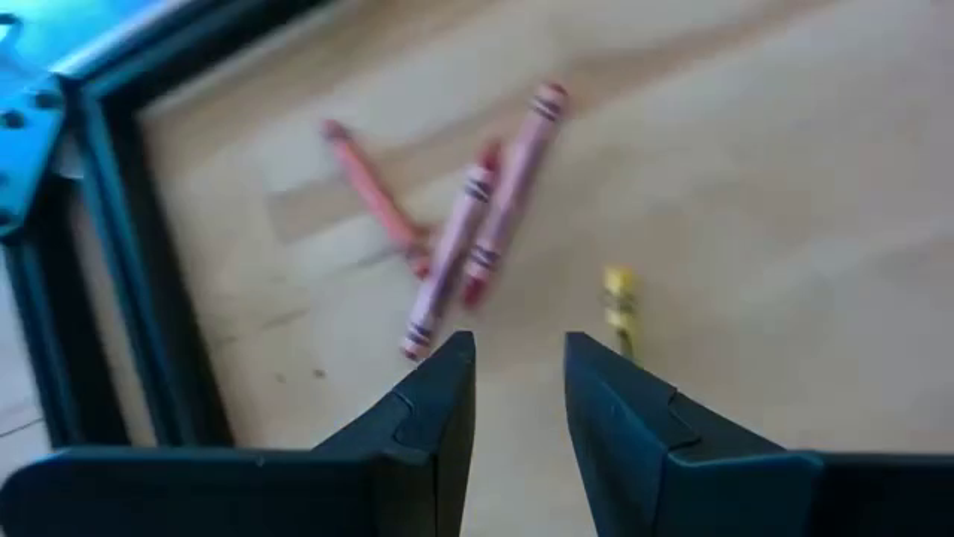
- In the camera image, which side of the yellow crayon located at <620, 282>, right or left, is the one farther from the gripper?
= right
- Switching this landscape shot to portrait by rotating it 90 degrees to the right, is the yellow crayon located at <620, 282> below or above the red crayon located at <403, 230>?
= below
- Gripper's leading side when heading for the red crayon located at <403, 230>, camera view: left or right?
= left
